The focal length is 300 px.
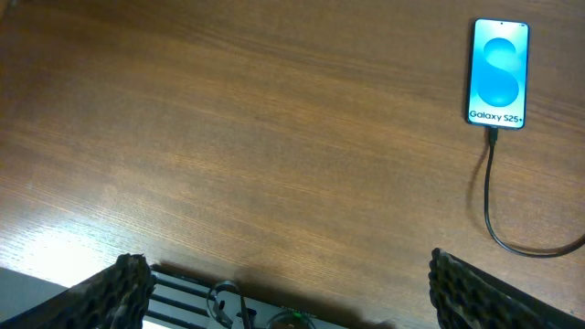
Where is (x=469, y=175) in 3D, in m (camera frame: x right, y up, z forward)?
(0.237, -0.014, 0.398)

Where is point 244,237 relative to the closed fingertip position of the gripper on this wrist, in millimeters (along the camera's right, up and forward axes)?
(-64, -62, 301)

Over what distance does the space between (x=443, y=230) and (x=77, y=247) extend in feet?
1.62

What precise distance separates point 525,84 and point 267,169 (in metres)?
0.37

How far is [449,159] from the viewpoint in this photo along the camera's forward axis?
40.2 cm

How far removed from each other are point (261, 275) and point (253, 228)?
62 millimetres

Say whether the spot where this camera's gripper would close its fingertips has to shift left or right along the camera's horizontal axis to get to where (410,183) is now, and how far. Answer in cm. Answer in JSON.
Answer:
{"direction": "right", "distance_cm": 15.9}

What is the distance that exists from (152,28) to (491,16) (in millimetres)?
503

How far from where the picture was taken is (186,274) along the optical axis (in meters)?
0.39

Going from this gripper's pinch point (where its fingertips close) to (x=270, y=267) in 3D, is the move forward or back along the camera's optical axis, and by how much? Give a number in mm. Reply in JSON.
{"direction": "forward", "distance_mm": 294}

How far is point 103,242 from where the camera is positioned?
40.1 centimetres

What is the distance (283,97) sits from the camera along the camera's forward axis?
0.42 metres

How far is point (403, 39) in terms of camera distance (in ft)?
1.41

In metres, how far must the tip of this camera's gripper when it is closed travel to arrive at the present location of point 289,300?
0.32

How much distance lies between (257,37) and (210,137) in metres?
0.16

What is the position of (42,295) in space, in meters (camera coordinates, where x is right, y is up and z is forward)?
(-0.336, -0.175, 0.394)

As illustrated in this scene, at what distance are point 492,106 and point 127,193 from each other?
516mm

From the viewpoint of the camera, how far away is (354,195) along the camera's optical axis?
0.40 metres

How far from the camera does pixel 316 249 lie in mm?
391

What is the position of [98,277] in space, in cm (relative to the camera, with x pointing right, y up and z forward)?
(-5.0, -2.8, 7.5)

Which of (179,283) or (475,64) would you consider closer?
(179,283)

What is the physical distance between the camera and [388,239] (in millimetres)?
390

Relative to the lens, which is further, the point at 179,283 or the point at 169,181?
the point at 169,181

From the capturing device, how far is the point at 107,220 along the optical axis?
0.41m

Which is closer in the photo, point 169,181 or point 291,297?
point 291,297
